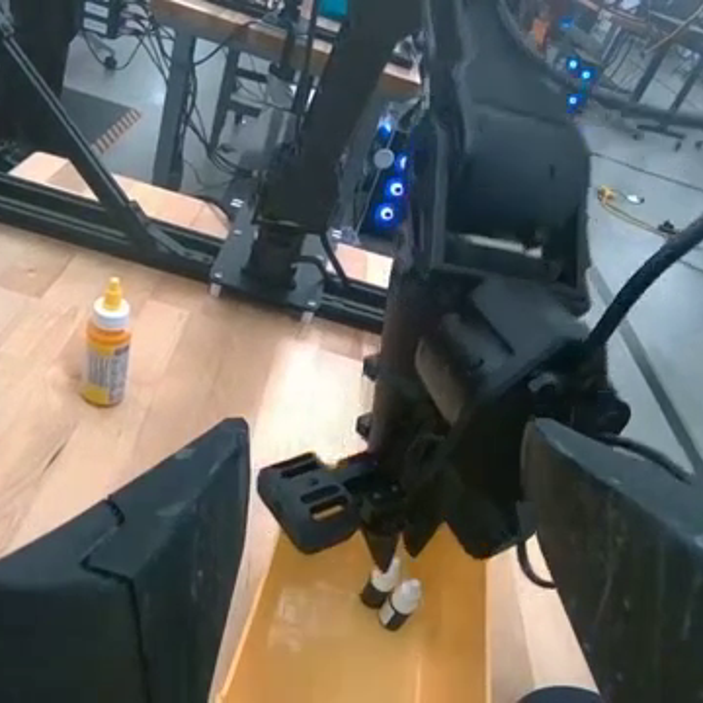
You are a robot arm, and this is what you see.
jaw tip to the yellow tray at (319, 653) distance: 363 mm
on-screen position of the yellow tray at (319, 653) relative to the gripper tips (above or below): below
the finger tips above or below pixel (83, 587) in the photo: above
